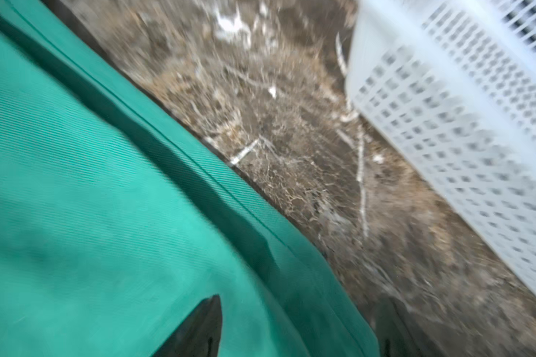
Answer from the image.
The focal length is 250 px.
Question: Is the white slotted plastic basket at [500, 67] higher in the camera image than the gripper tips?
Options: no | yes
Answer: yes

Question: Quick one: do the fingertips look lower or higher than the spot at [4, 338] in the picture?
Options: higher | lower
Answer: higher

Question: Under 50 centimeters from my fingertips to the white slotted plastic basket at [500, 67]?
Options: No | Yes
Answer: Yes

